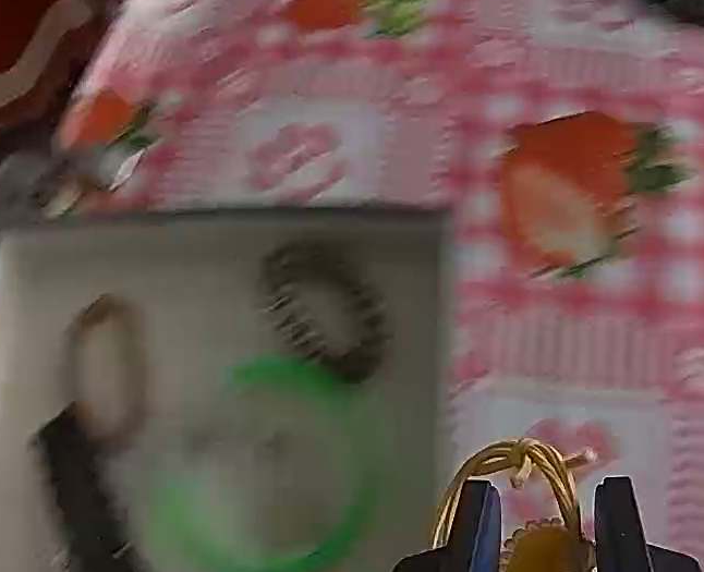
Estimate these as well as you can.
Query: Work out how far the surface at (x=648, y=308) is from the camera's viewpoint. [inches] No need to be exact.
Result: 9 inches.
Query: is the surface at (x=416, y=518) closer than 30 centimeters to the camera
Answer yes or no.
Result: Yes.
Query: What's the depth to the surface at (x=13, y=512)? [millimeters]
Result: 247 millimeters.
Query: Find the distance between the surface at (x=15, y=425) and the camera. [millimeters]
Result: 264 millimeters.
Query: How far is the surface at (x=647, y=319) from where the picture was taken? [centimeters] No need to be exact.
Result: 23 centimeters.
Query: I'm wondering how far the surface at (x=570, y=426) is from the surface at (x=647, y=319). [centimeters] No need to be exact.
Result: 5 centimeters.
